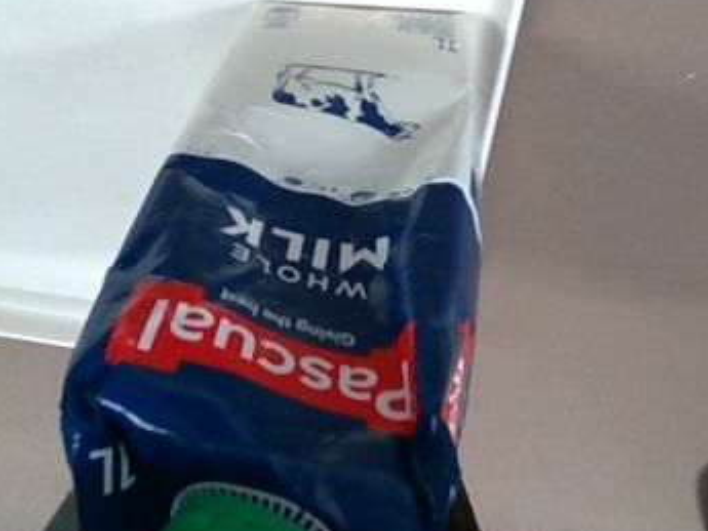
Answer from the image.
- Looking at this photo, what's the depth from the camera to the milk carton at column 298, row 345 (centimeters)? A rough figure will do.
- Roughly 14 cm
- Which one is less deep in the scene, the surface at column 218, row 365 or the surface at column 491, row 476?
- The surface at column 218, row 365
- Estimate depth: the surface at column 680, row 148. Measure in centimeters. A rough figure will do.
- Roughly 29 cm
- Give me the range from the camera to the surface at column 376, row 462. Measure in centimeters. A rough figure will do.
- Roughly 12 cm
